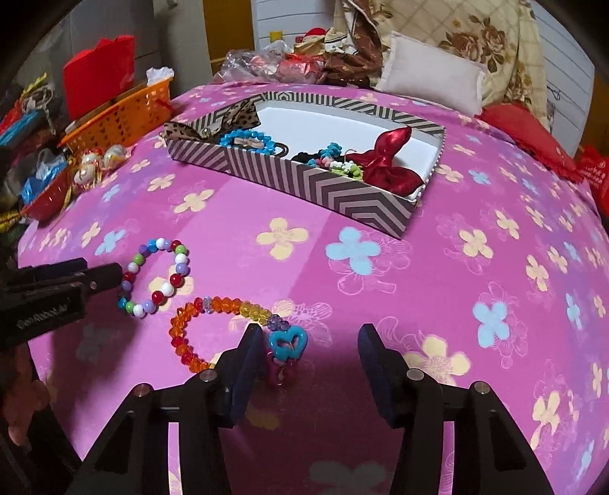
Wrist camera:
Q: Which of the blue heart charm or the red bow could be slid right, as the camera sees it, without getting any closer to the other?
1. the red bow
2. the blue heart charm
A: 1
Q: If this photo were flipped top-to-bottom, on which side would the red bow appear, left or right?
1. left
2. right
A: 2
